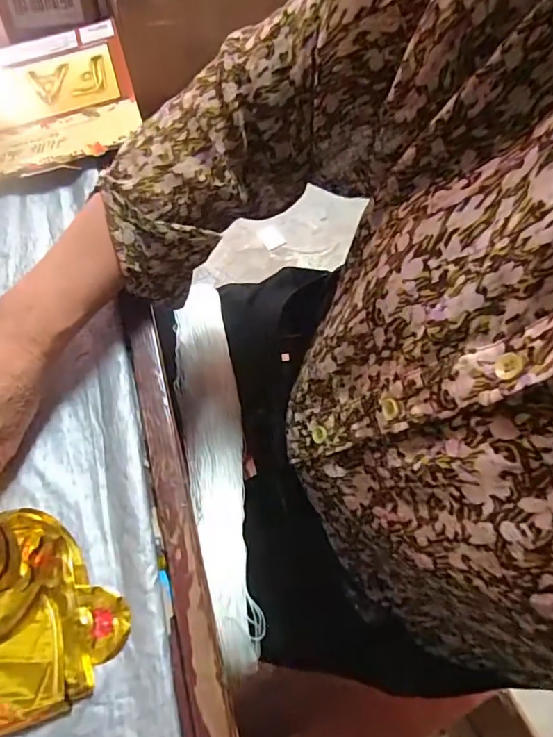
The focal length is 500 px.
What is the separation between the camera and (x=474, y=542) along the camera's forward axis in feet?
0.784

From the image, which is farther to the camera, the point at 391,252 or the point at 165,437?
the point at 165,437

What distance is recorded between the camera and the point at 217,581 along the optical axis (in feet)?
1.590

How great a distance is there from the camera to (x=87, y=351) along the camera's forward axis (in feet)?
1.179

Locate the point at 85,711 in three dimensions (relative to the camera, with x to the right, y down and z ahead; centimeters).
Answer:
(-11.0, 19.4, 28.9)

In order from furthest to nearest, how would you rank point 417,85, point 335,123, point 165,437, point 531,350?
point 165,437
point 335,123
point 417,85
point 531,350

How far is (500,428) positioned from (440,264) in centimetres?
7.8

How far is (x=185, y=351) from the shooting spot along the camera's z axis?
538 mm

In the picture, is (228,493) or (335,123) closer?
(335,123)

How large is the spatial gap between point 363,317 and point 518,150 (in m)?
0.108

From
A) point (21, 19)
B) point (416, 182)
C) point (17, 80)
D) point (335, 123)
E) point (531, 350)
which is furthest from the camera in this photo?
point (21, 19)

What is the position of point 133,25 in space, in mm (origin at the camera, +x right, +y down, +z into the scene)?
(-358, -857, 1150)

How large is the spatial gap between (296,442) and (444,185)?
0.190 m

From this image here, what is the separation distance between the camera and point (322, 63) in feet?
0.863

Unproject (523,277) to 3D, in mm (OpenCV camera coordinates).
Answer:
(95, -37, 209)

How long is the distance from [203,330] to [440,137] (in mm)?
350

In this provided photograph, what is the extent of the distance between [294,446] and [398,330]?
0.428 ft

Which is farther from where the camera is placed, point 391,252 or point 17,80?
point 17,80

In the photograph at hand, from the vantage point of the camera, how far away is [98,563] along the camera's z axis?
12.44 inches

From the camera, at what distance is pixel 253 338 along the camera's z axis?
1.803 ft

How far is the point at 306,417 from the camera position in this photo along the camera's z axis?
34.9cm

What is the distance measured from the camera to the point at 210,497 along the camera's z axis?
0.519 metres
